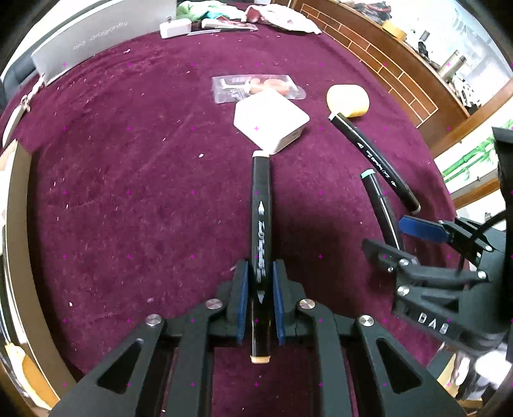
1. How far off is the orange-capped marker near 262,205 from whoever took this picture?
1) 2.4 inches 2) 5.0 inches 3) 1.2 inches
2) 5.0 inches
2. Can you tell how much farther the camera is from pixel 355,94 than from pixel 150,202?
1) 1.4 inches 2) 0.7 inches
1) 1.4 inches
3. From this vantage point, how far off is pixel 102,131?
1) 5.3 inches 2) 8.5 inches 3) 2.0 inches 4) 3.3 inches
1) 5.3 inches
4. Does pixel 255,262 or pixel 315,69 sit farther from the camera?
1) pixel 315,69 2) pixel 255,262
1) pixel 315,69
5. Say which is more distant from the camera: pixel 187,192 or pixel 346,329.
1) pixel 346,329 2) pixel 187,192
2) pixel 187,192
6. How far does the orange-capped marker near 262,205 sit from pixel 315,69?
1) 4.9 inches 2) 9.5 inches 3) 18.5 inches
2) 9.5 inches
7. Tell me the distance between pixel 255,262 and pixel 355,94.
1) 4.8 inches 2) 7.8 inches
2) 7.8 inches
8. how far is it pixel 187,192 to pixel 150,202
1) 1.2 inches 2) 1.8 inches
1) 1.2 inches
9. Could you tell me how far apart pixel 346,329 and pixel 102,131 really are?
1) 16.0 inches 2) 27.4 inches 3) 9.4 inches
3) 9.4 inches
